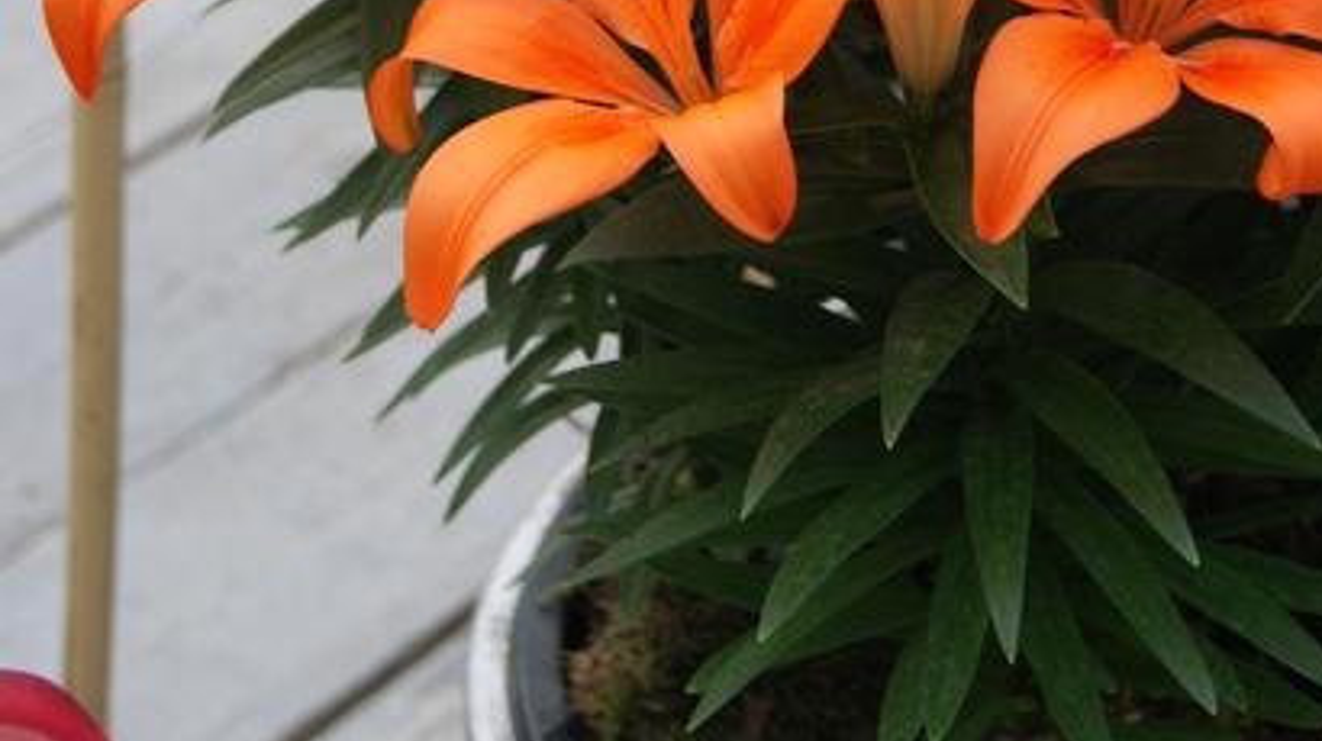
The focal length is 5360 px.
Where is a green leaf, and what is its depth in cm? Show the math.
Pixel: (1175, 336)
Edges: (1062, 265), (1320, 439)
Size in pixels = sqrt((1320 - 1062)**2 + (439 - 265)**2) = 311 px
Real size ~ 8.3 cm
Distance = focal length * real size / size in pixels = 5360 * 8.3 / 311 = 143.0 cm
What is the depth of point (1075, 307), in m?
1.46
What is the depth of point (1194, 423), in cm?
148.3
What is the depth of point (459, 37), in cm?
138.1
